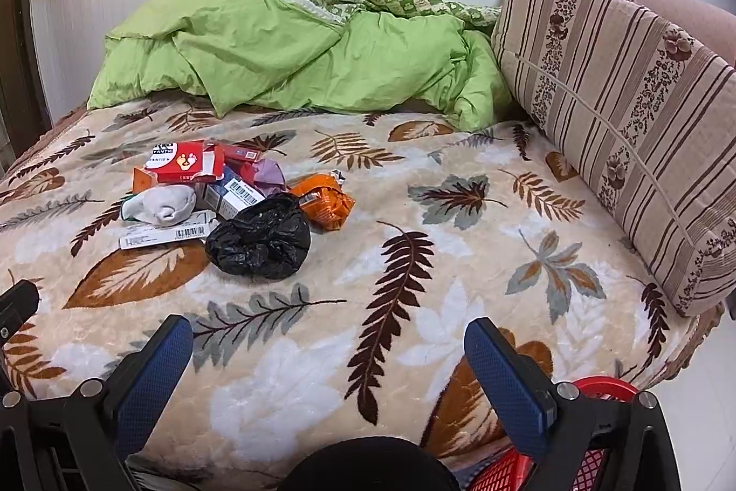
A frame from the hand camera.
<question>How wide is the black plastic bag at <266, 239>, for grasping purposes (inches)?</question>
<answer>3.9 inches</answer>
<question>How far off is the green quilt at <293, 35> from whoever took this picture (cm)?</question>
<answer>67.3 centimetres</answer>
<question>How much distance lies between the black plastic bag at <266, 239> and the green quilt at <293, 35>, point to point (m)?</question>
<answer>0.569 metres</answer>
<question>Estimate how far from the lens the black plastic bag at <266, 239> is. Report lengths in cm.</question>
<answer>31.8 centimetres</answer>
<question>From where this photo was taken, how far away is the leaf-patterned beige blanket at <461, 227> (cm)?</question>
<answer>40.5 centimetres</answer>
